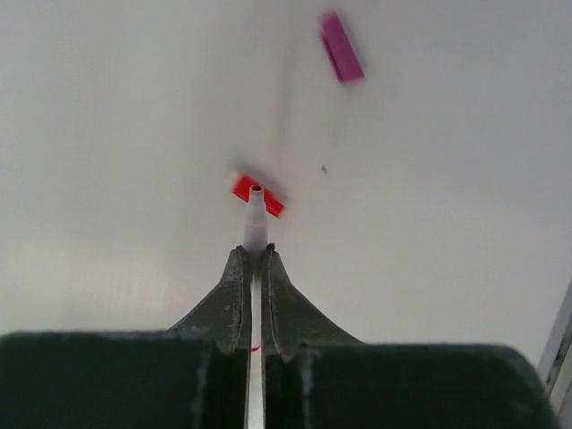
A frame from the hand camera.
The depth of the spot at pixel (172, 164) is 242 millimetres.
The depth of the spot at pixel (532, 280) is 246 millimetres.
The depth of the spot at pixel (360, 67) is 228 millimetres.
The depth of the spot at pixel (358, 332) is 255 millimetres.
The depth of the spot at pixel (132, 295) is 258 millimetres.
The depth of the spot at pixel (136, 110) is 237 millimetres.
